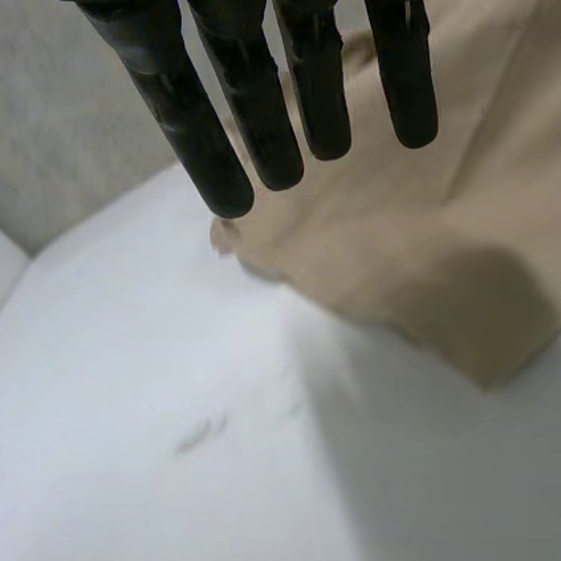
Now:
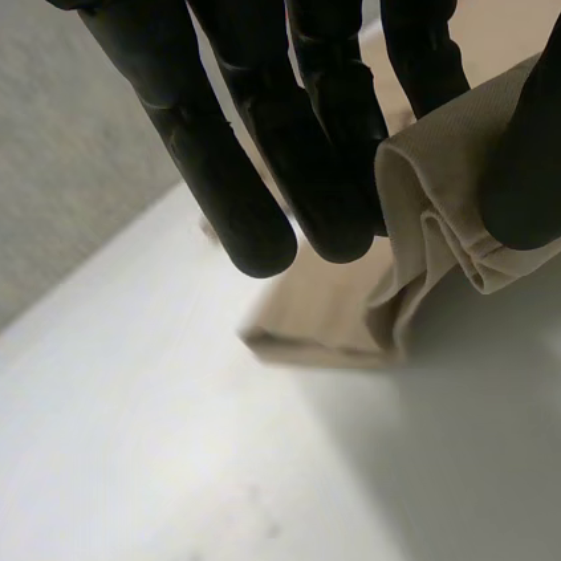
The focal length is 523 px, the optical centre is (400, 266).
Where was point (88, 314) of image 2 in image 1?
[167, 209]
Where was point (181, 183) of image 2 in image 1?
hidden
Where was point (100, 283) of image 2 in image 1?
[181, 184]
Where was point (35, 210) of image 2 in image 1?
[135, 108]
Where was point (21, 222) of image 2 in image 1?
[122, 117]
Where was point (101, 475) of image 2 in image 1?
[157, 341]
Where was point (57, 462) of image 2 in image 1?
[122, 326]
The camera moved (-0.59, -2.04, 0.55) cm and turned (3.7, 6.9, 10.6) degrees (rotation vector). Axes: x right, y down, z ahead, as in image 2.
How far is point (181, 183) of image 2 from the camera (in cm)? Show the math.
Same point in image 1: hidden, so can't triangulate
Depth by eye ≈ 68.9 cm
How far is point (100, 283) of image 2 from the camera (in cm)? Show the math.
Same point in image 1: (181, 184)
Lens distortion: small
Without the rotation = (181, 184) rotated by (-3.7, -6.9, -10.6) degrees = (95, 264)
Disparity in y = 264 − 283 = -19 px
Pixels from centre = 264 − 266 = -2 px
Depth = (focal length × move down − pixels from centre × move ahead) ÷ disparity = (523 × (-2.04) − (-2) × 0.55) ÷ (-19) = (-1066.92 − (-1.1)) ÷ (-19) = -1065.82 ÷ (-19) = 56.1 cm
